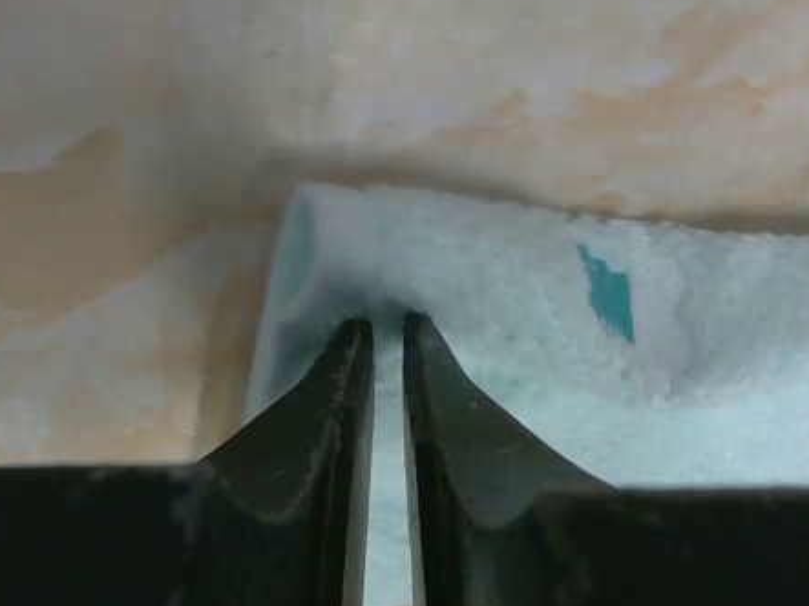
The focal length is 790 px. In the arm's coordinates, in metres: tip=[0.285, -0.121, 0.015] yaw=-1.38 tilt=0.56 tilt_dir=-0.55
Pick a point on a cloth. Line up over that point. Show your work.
Cloth: pixel (713, 360)
Where the gripper would land: (378, 326)
Gap right in the picture ≈ 0.097 m
Gap up in the picture ≈ -0.038 m
Picture right, in the arm's axes = (cos(yaw), sin(yaw)) = (cos(-1.38), sin(-1.38)) = (0.190, -0.982)
Picture up, in the arm's axes = (-sin(yaw), cos(yaw)) = (0.982, 0.190)
Move = gap right · picture right + gap up · picture up = 0.097 · (0.190, -0.982) + (-0.038) · (0.982, 0.190) = (-0.019, -0.102) m
Target = tip + move = (0.285, -0.121) + (-0.019, -0.102) = (0.266, -0.223) m
Length of the move = √((-0.019)² + (-0.102)²) = 0.104 m
Lined up to begin with (within 0.02 m)? 0.104 ≥ 0.02, so no
